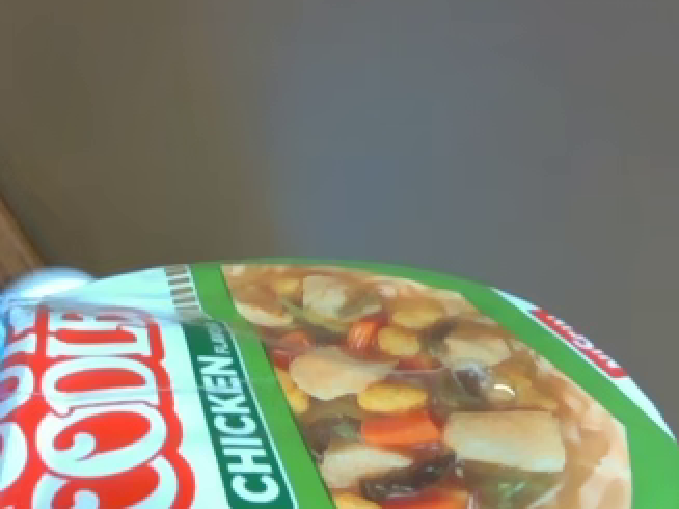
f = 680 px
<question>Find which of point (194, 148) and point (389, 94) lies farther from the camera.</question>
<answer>Point (194, 148).</answer>
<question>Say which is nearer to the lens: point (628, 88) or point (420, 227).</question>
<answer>Point (628, 88).</answer>
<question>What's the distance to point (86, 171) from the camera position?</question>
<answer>Roughly 26.2 cm.</answer>
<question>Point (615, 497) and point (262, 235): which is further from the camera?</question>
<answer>Point (262, 235).</answer>
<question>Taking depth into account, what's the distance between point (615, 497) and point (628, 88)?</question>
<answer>Roughly 13.8 cm.</answer>
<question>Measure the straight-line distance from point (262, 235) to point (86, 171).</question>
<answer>Roughly 7.7 cm.</answer>
